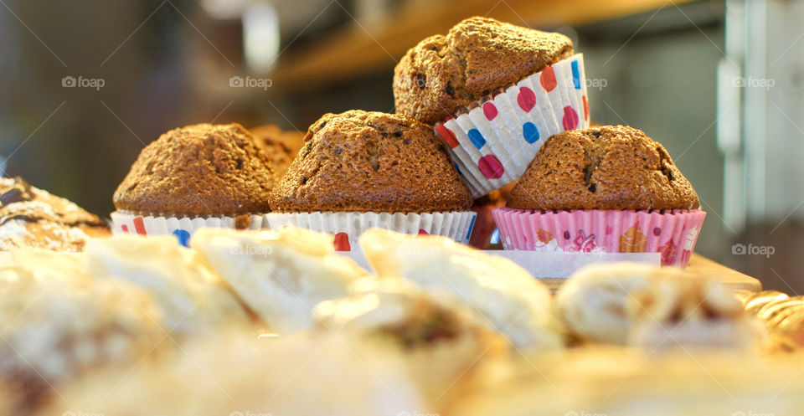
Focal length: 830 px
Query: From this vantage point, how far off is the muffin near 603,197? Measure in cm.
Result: 28.3 centimeters
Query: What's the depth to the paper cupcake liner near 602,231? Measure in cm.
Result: 28.6 centimeters
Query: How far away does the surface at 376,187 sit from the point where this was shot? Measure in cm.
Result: 29.2 centimeters
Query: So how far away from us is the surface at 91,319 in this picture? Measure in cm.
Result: 14.4 centimeters
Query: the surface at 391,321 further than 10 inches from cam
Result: no
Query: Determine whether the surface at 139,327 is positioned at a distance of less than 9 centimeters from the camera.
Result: no
